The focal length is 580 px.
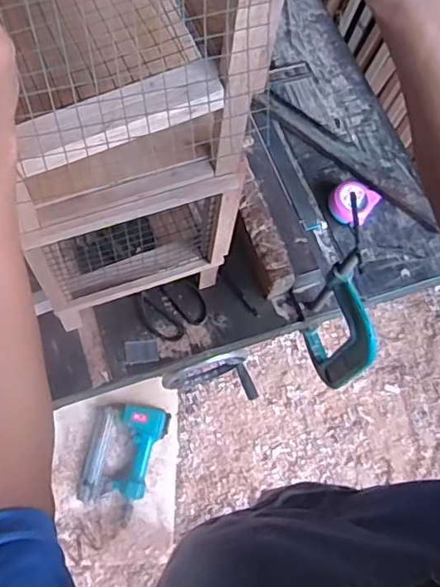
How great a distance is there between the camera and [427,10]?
0.331 m

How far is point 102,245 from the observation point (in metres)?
0.836

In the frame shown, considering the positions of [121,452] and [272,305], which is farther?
[121,452]

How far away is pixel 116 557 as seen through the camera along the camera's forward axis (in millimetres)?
1352

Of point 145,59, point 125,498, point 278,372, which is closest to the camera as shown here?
point 145,59

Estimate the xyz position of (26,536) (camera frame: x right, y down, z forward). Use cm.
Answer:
(-10.9, 13.6, 33.2)

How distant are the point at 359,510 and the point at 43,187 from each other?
385 millimetres

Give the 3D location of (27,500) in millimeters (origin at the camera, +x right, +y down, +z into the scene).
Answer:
(-114, 122, 349)

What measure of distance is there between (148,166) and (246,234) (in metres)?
0.320

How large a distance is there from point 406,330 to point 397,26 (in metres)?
1.405

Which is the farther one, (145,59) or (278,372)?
(278,372)

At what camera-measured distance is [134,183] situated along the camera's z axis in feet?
1.748

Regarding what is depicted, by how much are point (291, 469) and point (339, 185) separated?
0.824 metres

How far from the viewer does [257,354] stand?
4.834ft

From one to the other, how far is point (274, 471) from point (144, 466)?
329 mm

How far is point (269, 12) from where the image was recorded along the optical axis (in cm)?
37.0

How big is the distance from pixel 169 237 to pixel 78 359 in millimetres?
207

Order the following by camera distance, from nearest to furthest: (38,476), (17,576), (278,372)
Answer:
(17,576) < (38,476) < (278,372)

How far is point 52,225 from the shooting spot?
523 mm

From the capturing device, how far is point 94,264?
833 millimetres

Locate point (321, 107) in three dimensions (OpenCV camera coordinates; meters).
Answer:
(0.179, -0.327, 0.995)

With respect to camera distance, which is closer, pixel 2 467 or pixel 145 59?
pixel 2 467

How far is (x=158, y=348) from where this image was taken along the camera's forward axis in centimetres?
80.5
